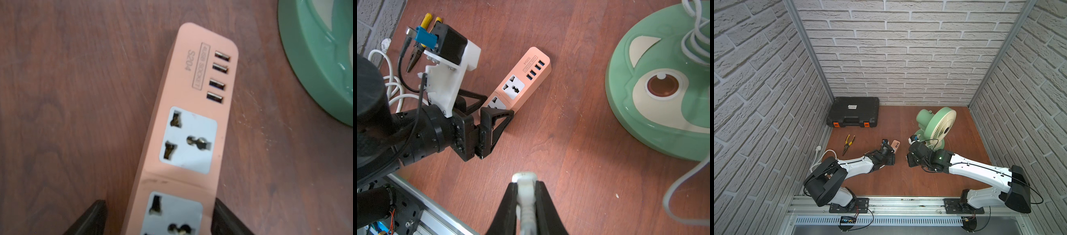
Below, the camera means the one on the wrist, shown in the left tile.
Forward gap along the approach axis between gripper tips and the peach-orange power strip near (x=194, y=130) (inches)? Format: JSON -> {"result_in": 0.5}
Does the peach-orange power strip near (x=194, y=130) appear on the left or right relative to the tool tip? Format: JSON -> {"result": "right"}
